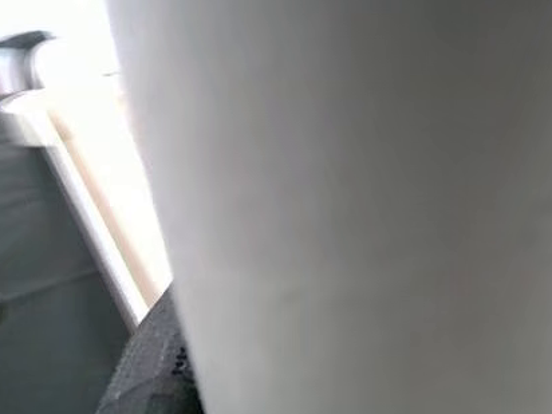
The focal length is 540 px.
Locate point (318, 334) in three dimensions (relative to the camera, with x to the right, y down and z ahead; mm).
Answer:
(4, 13, 56)

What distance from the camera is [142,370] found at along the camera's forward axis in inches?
2.70

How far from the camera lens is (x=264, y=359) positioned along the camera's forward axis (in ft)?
0.197

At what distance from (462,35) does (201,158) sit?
0.086ft

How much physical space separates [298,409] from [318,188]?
0.028 m

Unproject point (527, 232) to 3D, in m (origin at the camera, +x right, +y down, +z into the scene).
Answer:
(0.023, 0.002, 0.047)

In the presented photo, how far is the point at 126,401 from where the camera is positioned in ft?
0.217

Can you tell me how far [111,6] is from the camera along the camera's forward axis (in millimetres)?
50

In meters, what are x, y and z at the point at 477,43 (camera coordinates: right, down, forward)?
(0.015, -0.013, 0.040)

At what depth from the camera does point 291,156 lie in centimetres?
4.7

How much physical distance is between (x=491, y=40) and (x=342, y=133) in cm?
1.4

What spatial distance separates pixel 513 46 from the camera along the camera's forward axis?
40 mm

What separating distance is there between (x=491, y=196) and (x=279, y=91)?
2.0 cm

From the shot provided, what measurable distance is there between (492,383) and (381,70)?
0.036m

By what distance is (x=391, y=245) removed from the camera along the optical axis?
0.049m

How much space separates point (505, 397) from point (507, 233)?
0.021 m

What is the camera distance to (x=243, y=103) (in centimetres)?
4.7

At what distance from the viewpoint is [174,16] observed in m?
0.047
